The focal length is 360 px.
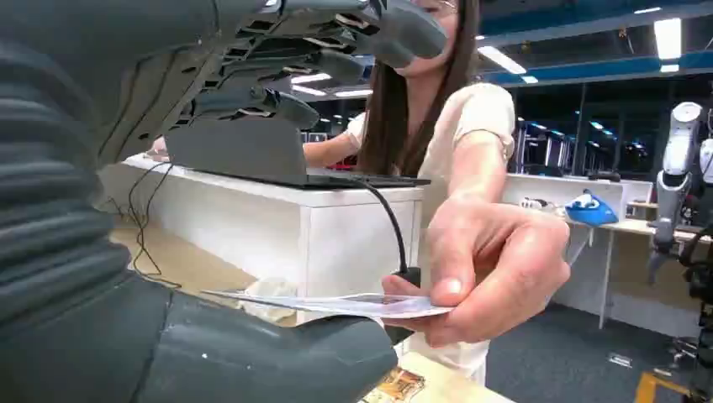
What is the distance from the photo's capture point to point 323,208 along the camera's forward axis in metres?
0.44

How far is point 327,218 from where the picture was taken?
17.77 inches
